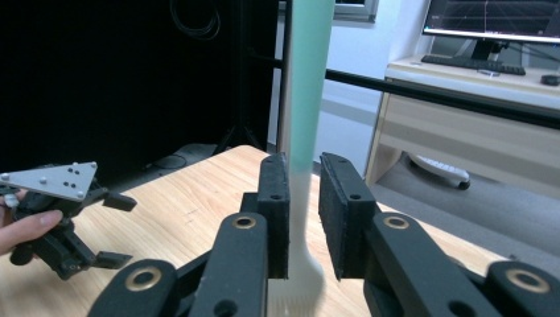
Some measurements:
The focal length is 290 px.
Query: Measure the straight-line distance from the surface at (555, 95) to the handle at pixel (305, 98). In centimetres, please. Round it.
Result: 134 cm.
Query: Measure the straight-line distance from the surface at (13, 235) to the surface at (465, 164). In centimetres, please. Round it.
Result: 152 cm.
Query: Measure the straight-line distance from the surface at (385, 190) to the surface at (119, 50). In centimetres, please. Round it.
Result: 154 cm.
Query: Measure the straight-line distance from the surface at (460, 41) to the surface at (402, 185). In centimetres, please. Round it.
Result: 97 cm.
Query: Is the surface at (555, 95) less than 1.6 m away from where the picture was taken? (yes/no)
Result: Yes.
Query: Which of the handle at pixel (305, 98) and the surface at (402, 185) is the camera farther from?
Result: The surface at (402, 185).
